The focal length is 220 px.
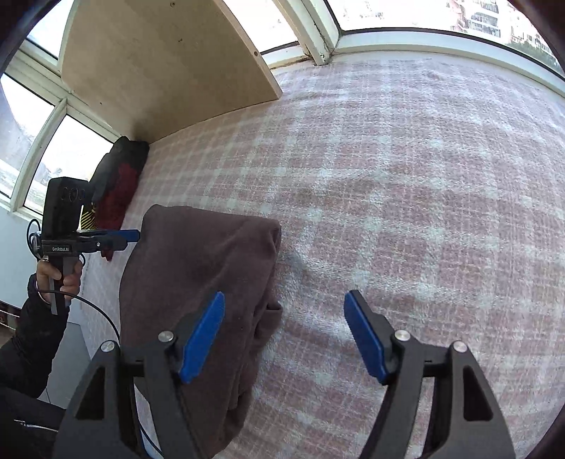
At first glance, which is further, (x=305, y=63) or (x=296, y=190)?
(x=305, y=63)

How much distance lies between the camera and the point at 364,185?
0.164 m

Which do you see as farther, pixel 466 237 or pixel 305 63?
pixel 305 63

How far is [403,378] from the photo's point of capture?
0.170 ft

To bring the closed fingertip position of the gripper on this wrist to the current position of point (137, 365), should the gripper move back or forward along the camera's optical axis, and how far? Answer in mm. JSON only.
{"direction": "back", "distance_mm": 69}

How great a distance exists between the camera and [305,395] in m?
0.134

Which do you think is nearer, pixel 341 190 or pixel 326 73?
pixel 341 190

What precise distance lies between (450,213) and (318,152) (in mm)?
132

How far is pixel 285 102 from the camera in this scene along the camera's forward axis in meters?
0.249

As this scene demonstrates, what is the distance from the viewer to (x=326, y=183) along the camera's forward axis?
0.183m

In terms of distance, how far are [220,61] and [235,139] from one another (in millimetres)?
125

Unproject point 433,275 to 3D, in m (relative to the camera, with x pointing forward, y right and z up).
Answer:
(0.119, 0.103, -0.026)

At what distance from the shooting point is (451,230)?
12.0cm

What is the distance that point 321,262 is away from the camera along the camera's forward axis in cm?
16.5

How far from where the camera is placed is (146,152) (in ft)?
1.476

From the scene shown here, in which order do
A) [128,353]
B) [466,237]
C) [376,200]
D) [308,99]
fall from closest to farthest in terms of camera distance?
[128,353], [466,237], [376,200], [308,99]

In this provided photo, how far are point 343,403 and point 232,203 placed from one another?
0.727 feet

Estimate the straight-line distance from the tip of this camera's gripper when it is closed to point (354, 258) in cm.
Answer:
6.1

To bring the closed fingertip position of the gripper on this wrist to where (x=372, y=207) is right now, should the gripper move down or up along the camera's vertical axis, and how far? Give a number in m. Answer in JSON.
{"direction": "up", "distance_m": 0.058}

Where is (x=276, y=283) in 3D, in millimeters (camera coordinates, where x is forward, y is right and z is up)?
(179, -4, -39)

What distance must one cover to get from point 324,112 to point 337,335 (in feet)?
0.730

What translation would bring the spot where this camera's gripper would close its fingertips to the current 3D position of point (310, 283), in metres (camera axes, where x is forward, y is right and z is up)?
(0.035, 0.021, 0.000)

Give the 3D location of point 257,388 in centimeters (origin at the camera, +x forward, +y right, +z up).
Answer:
(15.4, -2.1, -13.2)

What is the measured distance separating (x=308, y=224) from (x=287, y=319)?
0.261 feet

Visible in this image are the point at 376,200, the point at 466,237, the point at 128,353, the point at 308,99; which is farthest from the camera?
the point at 308,99

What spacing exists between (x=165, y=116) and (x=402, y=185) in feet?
1.532

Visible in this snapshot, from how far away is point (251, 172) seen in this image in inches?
9.30
